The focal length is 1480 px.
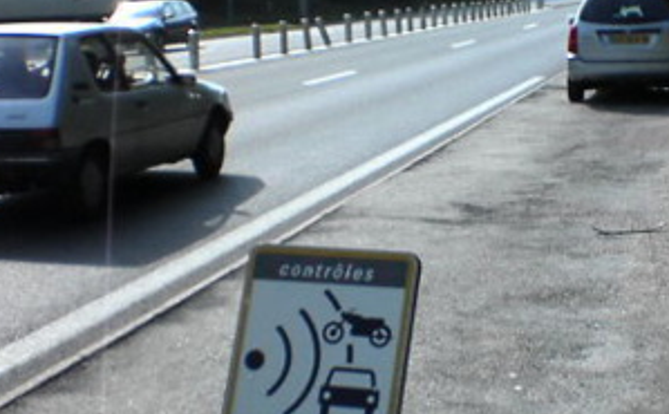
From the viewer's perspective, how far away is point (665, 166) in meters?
13.8

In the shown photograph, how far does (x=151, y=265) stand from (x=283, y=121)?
9.56 m

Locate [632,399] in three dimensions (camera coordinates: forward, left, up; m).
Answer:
(6.19, -1.26, -0.82)

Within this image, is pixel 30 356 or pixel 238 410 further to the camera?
pixel 30 356

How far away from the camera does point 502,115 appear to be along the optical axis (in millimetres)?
19475

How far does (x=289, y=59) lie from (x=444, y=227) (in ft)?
80.3

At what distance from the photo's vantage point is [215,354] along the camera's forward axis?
7081 mm

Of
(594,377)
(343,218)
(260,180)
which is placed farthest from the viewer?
(260,180)

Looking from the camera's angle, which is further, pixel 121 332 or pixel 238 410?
pixel 121 332

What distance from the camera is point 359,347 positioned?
4.90m

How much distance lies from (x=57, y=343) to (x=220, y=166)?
20.8 ft

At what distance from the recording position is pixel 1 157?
35.1 feet

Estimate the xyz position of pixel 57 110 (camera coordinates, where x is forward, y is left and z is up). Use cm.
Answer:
(1081, 199, 69)

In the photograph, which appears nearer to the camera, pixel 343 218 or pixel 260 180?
pixel 343 218

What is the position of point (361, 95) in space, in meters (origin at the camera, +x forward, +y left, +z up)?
(23.40, -0.43, 1.76)

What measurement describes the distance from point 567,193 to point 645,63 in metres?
8.66

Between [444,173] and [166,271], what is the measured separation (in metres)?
4.68

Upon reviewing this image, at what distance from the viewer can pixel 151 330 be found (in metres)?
7.59

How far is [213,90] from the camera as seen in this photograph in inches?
535

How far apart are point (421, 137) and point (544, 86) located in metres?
8.31

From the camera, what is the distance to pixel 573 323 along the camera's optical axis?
7.57m

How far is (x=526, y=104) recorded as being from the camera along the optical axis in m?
21.2

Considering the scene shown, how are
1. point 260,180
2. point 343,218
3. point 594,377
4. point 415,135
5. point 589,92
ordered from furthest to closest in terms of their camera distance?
point 589,92 → point 415,135 → point 260,180 → point 343,218 → point 594,377
